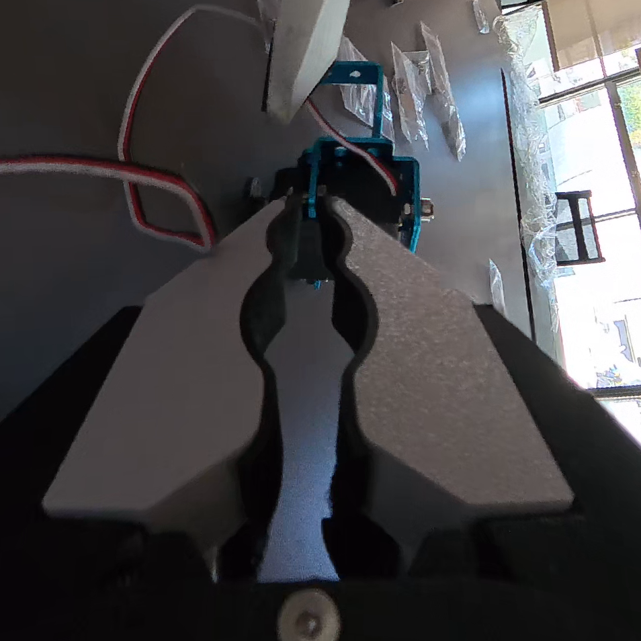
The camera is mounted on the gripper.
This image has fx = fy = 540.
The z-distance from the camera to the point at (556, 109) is 427.1 centimetres.
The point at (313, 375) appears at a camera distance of 20.0 centimetres.
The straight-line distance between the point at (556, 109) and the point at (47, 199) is 493.1 centimetres.
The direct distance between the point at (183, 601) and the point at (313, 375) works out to 14.4 centimetres.
